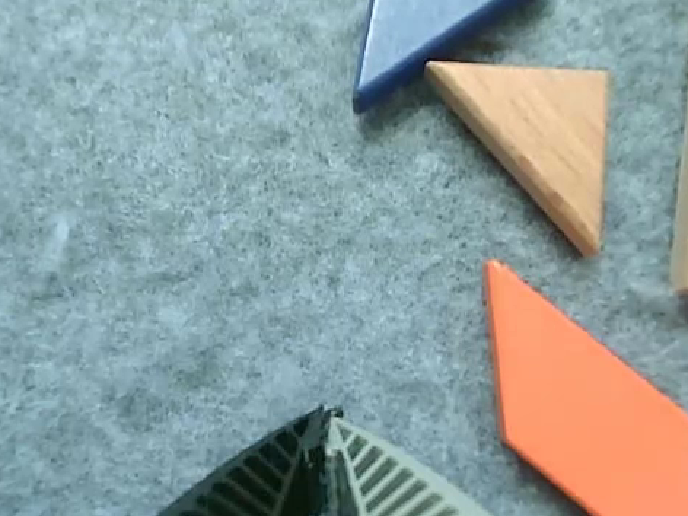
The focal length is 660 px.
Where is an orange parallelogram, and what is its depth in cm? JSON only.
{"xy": [602, 436], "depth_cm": 12.0}
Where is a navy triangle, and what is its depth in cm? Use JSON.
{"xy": [435, 18], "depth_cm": 12.5}
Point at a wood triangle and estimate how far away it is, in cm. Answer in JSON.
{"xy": [544, 129], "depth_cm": 12.4}
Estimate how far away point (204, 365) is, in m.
0.134
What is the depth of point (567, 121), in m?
0.123
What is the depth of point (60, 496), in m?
0.134
